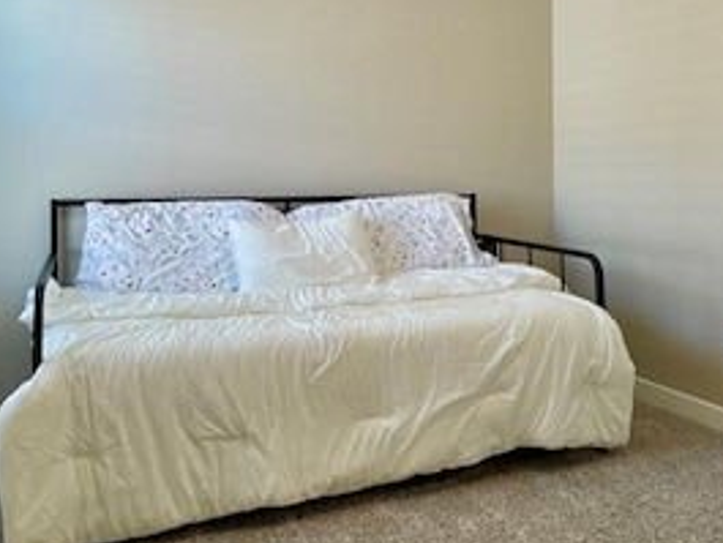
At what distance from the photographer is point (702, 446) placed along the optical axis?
258 cm

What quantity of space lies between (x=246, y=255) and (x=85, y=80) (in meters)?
0.94

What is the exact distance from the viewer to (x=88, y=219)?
2173 mm

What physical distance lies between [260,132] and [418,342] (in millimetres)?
1193

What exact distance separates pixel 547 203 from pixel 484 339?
1521 mm

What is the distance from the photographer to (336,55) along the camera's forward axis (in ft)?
8.89

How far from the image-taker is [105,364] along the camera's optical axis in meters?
1.50

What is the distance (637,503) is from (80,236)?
2.05 m

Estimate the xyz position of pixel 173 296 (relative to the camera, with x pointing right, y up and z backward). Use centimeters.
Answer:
(-66, -7, -201)

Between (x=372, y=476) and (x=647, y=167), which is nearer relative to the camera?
(x=372, y=476)

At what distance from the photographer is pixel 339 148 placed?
9.13 feet

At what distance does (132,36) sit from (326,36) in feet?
2.84

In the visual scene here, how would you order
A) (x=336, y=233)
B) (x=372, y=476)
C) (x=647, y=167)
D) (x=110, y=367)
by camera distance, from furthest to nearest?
(x=647, y=167) → (x=336, y=233) → (x=372, y=476) → (x=110, y=367)

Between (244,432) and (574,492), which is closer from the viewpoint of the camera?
(244,432)

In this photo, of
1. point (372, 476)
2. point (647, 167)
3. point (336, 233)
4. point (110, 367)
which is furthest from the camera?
point (647, 167)

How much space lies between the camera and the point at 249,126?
255 cm

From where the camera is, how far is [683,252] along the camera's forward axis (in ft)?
9.20

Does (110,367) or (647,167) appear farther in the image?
(647,167)

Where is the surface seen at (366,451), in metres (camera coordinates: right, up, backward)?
(-0.02, -0.50, -1.89)

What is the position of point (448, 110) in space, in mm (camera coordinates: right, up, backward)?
(368, 798, -3040)

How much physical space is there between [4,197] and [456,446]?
5.92 ft

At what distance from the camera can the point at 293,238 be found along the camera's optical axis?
2332mm

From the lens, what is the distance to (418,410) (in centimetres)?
197
